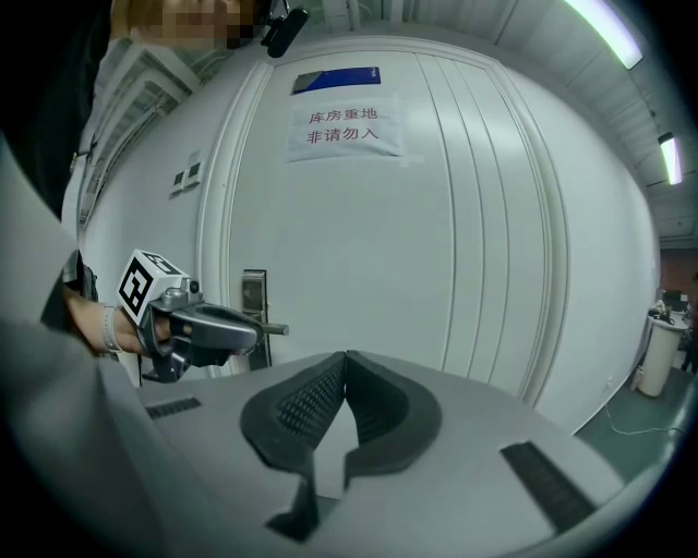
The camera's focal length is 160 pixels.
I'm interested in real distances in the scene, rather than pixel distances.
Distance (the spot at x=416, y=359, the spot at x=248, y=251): 51.7 cm
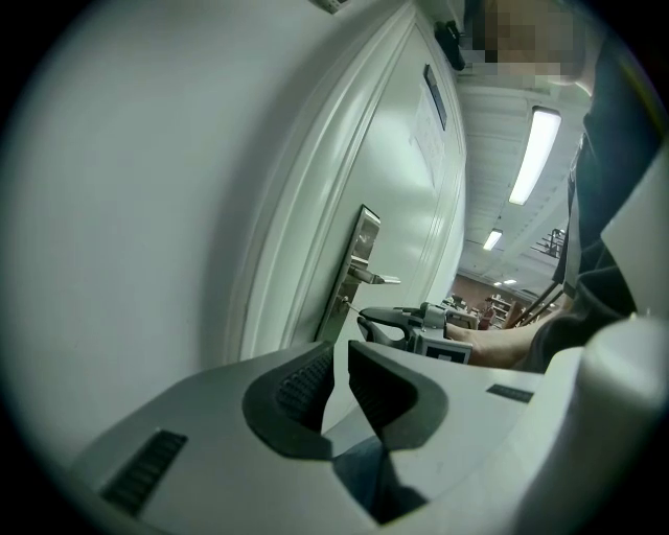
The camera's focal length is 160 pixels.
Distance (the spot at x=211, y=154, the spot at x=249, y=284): 14.1 cm
